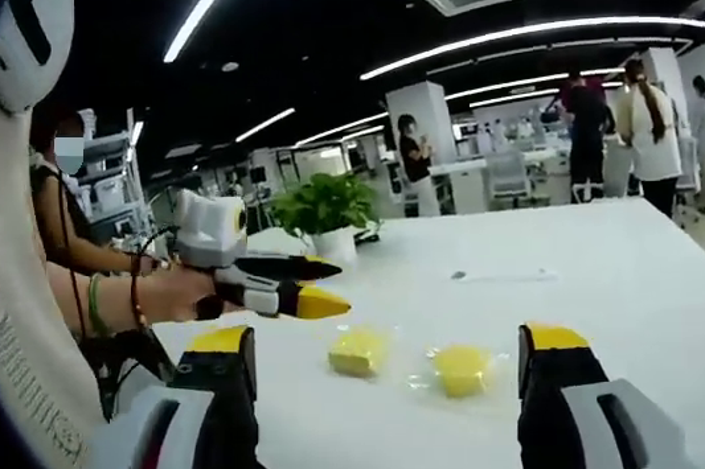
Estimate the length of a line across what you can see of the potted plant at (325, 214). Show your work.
True size ≈ 25.1 cm
Edge pixels: (310, 236), (354, 176)
Size in pixels = √((354 − 310)² + (236 − 176)²) = 74 px
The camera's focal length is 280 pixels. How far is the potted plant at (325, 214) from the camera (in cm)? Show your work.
Depth = focal length × true size / size in pixels = 280 × 25.1 / 74 = 95.0 cm
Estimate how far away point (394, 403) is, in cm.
32.6
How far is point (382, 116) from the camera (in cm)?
563.0
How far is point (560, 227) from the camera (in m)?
0.79
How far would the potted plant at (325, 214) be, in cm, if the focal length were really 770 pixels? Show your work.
Depth = focal length × true size / size in pixels = 770 × 25.1 / 74 = 261.2 cm
